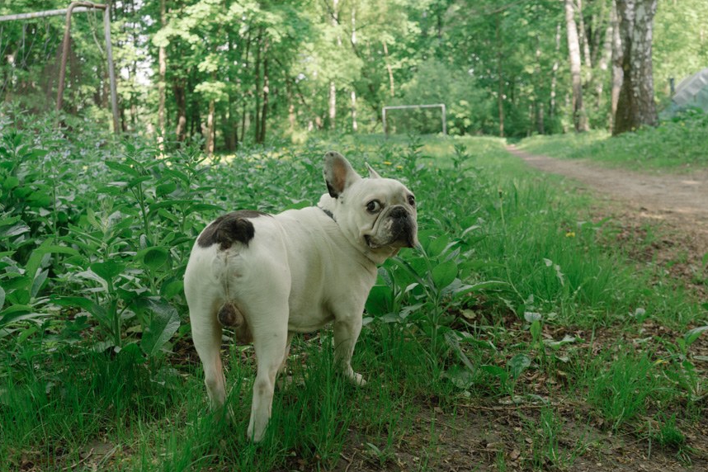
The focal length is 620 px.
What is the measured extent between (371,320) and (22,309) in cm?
168

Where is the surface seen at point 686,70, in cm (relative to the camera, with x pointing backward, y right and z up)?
(-4307, 2250, 1121)

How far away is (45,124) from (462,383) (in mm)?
4757

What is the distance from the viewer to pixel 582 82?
134 ft

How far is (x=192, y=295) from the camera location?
2.17 meters

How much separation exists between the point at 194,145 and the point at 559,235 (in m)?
3.18

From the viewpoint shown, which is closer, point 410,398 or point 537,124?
point 410,398

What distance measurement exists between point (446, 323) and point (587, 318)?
994 mm

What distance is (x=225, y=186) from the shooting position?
16.9 ft

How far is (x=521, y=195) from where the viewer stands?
7.58m

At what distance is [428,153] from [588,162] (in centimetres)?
437

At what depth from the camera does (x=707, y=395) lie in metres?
3.12

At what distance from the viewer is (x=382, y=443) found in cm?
256

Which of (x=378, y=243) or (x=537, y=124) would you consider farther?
(x=537, y=124)

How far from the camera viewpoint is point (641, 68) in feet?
58.2

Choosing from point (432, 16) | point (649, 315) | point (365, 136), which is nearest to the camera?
point (649, 315)

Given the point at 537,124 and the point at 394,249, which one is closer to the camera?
the point at 394,249

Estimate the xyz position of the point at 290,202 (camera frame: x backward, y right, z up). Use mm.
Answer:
(-4384, -452, 235)

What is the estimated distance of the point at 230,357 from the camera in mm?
3038

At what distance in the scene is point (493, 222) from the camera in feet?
17.6

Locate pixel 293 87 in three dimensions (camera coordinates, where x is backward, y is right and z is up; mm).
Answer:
(-36523, -3569, 8695)

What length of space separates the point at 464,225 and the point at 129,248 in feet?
8.11

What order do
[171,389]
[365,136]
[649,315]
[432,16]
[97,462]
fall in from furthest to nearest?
1. [432,16]
2. [365,136]
3. [649,315]
4. [171,389]
5. [97,462]
